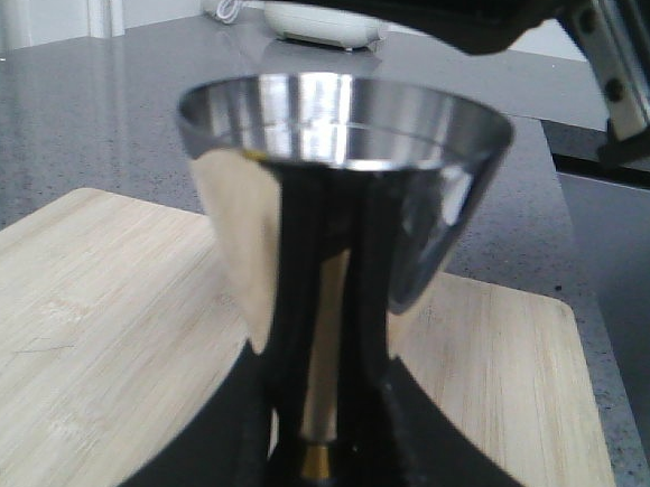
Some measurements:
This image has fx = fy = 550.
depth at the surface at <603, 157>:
11.5 centimetres
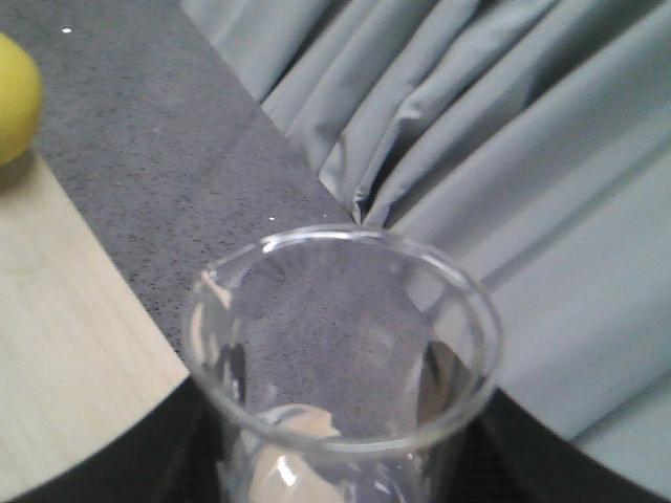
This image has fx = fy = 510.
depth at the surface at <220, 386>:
9.6 centimetres
